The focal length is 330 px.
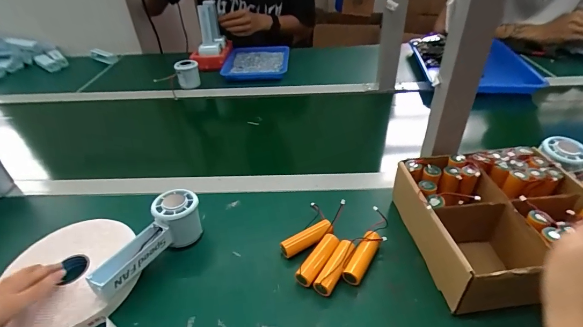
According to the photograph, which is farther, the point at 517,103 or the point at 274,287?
the point at 517,103

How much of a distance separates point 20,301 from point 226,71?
66.5cm

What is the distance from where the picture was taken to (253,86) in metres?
0.84

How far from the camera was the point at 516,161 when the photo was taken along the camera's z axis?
43.2 cm

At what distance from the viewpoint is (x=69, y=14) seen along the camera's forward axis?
3.841 feet

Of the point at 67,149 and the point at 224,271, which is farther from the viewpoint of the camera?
the point at 67,149

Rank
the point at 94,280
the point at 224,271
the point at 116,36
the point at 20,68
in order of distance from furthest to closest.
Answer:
the point at 116,36 → the point at 20,68 → the point at 224,271 → the point at 94,280

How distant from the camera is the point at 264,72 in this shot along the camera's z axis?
865 mm

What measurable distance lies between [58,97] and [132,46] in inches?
16.03

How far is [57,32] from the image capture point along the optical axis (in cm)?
124.8

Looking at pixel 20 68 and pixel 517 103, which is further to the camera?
pixel 20 68

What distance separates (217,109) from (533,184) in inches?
35.99

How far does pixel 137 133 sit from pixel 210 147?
0.25 meters

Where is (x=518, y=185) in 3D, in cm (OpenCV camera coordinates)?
(29.1, 2.8, 42.2)

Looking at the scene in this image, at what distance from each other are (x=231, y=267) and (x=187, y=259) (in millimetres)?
61

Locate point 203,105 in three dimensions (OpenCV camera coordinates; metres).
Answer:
(-0.287, -0.188, 1.070)

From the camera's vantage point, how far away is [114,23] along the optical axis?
1.12m

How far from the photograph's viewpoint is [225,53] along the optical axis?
95.2 centimetres

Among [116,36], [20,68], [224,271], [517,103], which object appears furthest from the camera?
[116,36]

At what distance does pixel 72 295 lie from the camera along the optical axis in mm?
373

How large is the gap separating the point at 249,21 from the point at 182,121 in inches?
15.17

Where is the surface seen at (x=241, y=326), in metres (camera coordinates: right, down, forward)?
(-0.054, 0.177, 0.357)

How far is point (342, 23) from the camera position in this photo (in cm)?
220.9
